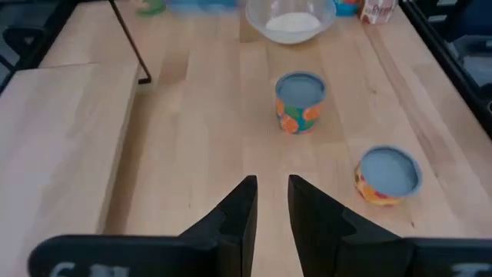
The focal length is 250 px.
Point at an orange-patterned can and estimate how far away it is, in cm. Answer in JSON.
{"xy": [388, 173], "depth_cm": 28.1}
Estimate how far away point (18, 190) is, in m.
0.273
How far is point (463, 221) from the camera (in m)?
0.271
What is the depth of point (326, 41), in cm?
45.3
